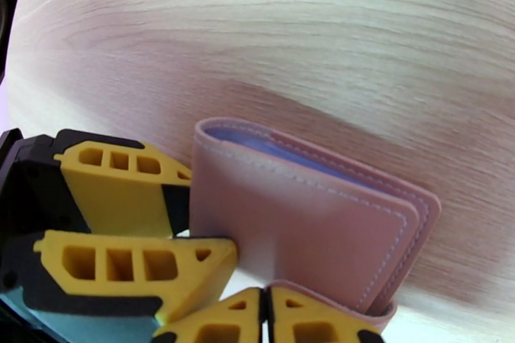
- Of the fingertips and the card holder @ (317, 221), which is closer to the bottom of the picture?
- the fingertips
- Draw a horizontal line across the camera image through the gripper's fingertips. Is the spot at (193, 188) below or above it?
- above
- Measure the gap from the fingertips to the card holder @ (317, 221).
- 1.3 in
